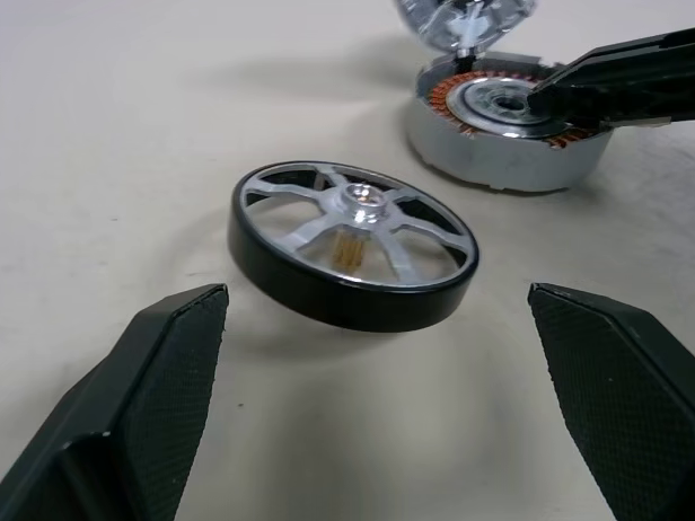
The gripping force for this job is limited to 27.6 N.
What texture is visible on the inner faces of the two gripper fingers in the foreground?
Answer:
A fine, grid-like texture.
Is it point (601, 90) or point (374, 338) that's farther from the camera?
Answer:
point (601, 90)
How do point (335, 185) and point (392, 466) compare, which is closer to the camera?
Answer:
point (392, 466)
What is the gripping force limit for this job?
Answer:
27.6 N.
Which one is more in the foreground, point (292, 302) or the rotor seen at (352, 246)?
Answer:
point (292, 302)
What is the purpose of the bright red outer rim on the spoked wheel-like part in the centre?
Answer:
The outer rim is black, not red.
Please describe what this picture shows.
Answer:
A black-rimmed part with silver spokes rests on a pale surface between two dark gripper fingers, while another dark tool reaches towards a round grey component with copper-coloured windings in the background.
